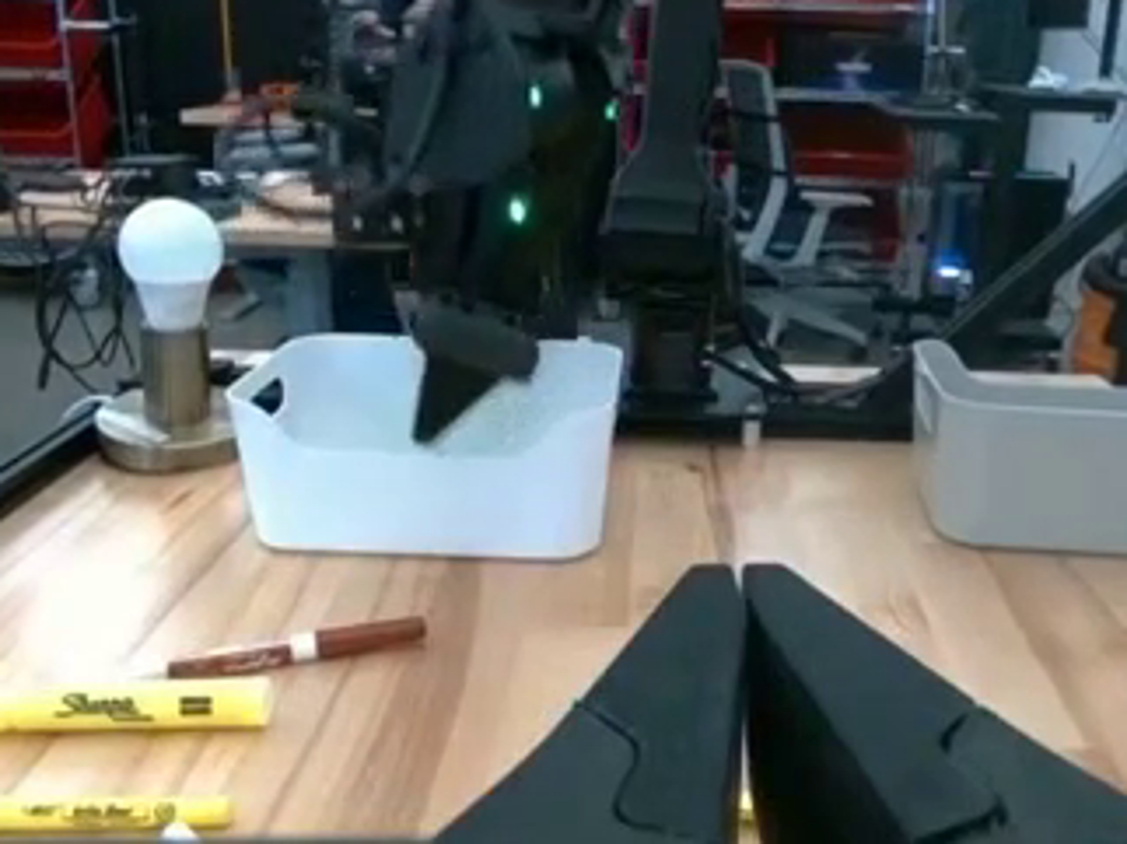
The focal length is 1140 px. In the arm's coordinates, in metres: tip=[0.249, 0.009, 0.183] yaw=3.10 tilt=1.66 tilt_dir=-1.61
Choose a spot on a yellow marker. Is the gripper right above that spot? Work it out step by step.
Yellow marker: at (169, 702)
Going straight down, the gripper lands: below the picture
Error right in the picture ≈ -0.186 m
Error up in the picture ≈ 0.288 m
Picture right, in the arm's axes = (cos(yaw), sin(yaw)) = (cos(3.10), sin(3.10)) = (-0.999, 0.042)
Picture up, in the arm's axes = (-sin(yaw), cos(yaw)) = (-0.042, -0.999)
Move = error right * picture right + error up * picture up = -0.186 * (-0.999, 0.042) + 0.288 * (-0.042, -0.999) = (0.174, -0.296) m
Goal = tip + move = (0.249, 0.009) + (0.174, -0.296) = (0.423, -0.287) m
Distance to move = sqrt(0.174^2 + (-0.296)^2) = 0.343 m
Lined up (within 0.02 m)? 0.343 >= 0.02, so no
